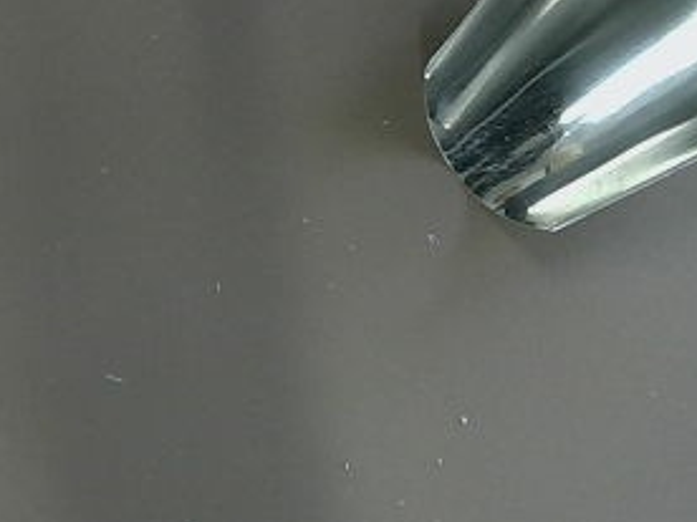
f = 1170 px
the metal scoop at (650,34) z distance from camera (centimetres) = 37
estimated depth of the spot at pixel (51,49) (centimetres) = 41
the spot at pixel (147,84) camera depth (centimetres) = 41
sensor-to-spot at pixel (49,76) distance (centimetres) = 41
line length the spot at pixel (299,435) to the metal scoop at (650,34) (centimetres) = 18
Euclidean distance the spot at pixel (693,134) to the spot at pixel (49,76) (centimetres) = 22
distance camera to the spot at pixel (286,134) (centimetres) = 41
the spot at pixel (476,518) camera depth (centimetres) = 41
